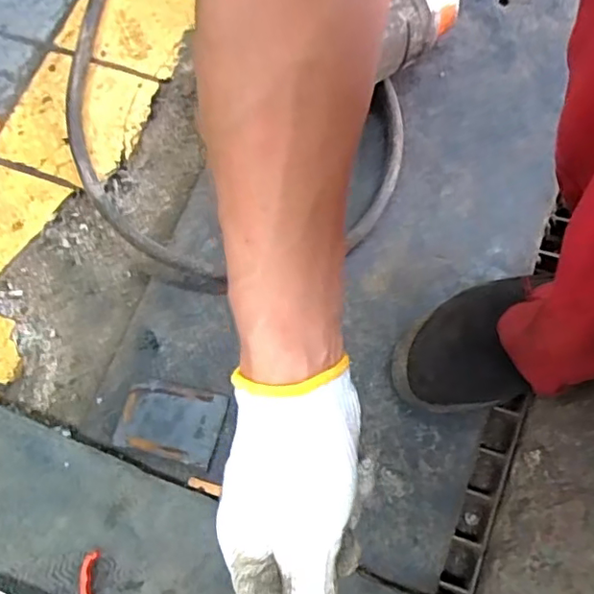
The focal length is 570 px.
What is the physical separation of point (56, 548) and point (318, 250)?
14.88 inches

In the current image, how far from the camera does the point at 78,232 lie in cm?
62.8

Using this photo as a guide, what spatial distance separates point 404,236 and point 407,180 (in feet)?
0.20

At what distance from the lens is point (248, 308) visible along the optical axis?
0.865ft

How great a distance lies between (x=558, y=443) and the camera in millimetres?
503

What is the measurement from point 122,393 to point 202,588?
20.2 cm

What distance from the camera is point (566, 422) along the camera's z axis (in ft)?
1.68

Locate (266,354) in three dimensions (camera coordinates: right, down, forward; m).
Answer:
(-0.014, 0.028, 0.262)

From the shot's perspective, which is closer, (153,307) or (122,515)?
(122,515)

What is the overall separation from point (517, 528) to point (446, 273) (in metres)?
0.25

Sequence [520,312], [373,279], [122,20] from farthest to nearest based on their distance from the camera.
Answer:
[122,20] > [373,279] > [520,312]

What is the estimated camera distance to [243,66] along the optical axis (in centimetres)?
25.6

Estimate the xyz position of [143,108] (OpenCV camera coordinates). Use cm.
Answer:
(-17.0, -20.2, 66.4)

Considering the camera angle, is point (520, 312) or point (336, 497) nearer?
point (336, 497)

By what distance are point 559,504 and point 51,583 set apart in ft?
1.47

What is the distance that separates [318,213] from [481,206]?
0.38m

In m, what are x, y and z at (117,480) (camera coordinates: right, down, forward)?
(-0.163, 0.167, 0.491)

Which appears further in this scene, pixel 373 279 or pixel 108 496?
pixel 373 279

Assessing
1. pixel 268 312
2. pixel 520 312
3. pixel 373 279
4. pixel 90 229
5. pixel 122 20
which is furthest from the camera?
pixel 122 20

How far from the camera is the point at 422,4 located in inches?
24.30

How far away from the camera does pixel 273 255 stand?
0.26m

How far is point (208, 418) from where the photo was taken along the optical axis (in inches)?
20.37

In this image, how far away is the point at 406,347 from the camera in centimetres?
50.6
